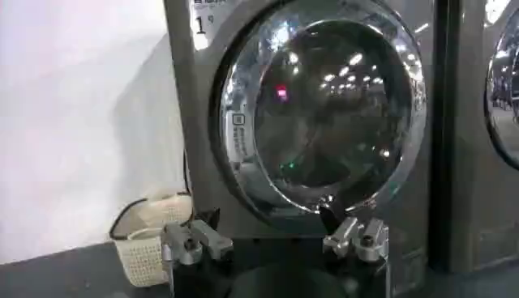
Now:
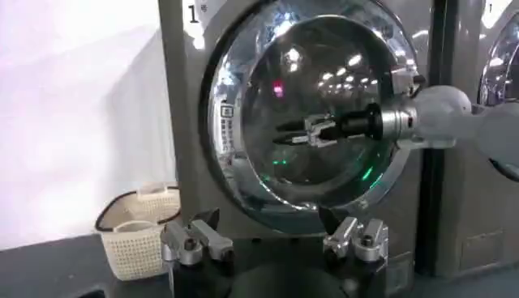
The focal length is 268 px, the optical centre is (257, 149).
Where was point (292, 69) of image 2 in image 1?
[294, 72]
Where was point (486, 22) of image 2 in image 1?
[489, 16]
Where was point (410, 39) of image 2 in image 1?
[414, 37]
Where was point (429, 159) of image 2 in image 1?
[438, 159]
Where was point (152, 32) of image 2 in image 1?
[156, 42]
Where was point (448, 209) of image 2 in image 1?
[459, 204]
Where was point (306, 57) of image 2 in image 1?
[310, 60]
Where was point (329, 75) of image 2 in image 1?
[331, 76]
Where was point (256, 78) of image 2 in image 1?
[263, 84]
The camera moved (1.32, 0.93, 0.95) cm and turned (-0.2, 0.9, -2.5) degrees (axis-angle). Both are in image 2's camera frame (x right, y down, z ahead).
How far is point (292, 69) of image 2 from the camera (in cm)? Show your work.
Same point in image 1: (294, 72)
Lens distortion: small
Corrected for the turn = (294, 72) rotated by (0.2, -0.9, 2.5) degrees = (293, 73)
Shift in y = 73 - 69 = 4 px, too small to triangulate
Depth ≈ 60.3 cm
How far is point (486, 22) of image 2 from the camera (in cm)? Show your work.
Same point in image 1: (489, 16)
Lens distortion: small
Corrected for the turn = (489, 16) rotated by (0.2, -0.9, 2.5) degrees = (488, 27)
Shift in y = 27 - 22 = 5 px, too small to triangulate
Depth ≈ 66.8 cm
